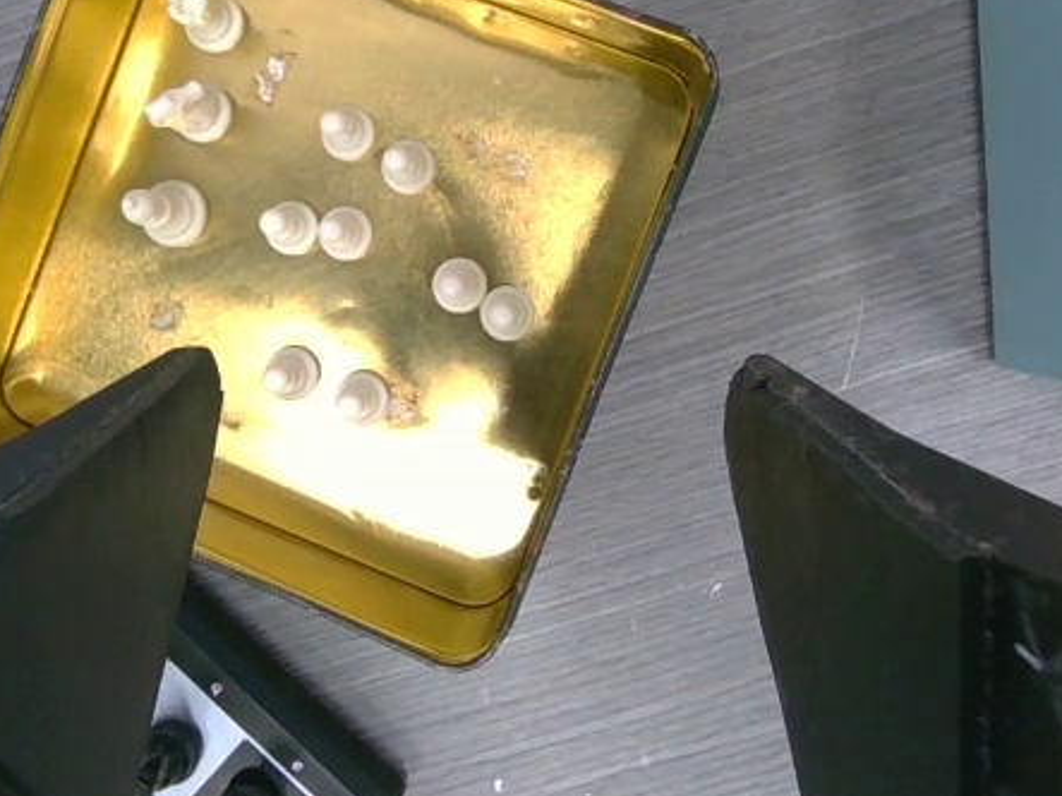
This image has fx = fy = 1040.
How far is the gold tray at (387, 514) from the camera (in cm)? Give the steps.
Physical span ~ 17.9 cm
Edge pixels: (0, 128), (608, 364)
Span in pixels = sqrt((608 - 0)**2 + (364 - 128)**2) = 652 px
Depth = focal length * physical span / span in pixels = 1040 * 17.9 / 652 = 28.6 cm
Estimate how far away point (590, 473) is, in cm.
30.7
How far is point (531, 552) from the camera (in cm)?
26.3
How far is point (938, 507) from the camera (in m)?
0.087
